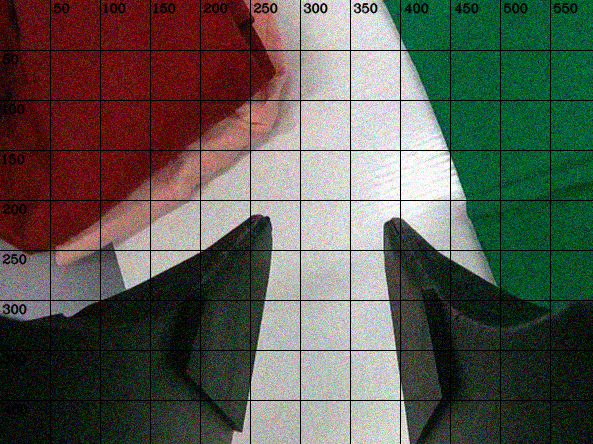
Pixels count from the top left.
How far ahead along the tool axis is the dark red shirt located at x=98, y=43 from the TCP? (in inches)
6.1in
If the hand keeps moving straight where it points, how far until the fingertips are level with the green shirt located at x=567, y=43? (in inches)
4.4in
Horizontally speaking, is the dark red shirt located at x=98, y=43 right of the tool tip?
no
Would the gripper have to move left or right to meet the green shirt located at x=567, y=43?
right
